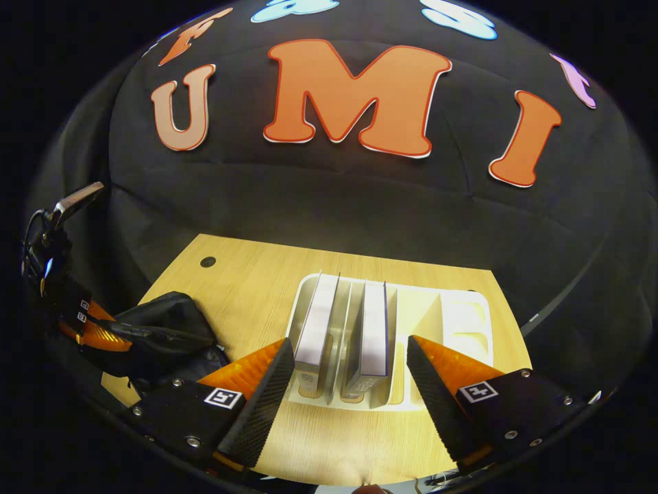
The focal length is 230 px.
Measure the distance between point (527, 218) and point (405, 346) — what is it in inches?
19.88

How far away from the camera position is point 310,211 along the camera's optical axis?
1.901 ft

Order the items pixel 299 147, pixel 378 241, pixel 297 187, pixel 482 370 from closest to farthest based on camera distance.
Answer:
pixel 482 370 < pixel 299 147 < pixel 297 187 < pixel 378 241

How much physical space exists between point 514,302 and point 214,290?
112.0 centimetres

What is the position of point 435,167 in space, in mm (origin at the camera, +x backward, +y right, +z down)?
(-404, 223, -194)

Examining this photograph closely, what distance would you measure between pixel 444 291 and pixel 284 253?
48.0cm

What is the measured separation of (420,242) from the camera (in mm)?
589

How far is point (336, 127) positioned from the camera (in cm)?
38.1

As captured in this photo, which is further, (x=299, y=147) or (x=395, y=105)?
(x=299, y=147)

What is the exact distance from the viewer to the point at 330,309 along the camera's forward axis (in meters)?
0.255

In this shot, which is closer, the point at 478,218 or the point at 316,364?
the point at 316,364

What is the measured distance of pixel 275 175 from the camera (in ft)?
1.671

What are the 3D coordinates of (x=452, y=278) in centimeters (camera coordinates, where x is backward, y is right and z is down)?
(-59.0, 37.1, 10.5)

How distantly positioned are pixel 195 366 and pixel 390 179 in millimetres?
599

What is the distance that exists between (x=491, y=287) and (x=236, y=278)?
0.775m

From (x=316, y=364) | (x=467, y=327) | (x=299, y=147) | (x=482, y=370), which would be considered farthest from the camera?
(x=299, y=147)

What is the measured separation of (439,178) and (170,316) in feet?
2.290

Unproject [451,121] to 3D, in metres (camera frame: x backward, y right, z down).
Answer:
(-0.311, 0.228, -0.279)

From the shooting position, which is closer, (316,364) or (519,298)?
(316,364)

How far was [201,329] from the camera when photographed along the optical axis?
0.382 m

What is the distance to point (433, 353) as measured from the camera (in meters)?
0.107

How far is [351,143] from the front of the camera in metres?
0.407

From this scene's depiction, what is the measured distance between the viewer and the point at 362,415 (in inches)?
11.09
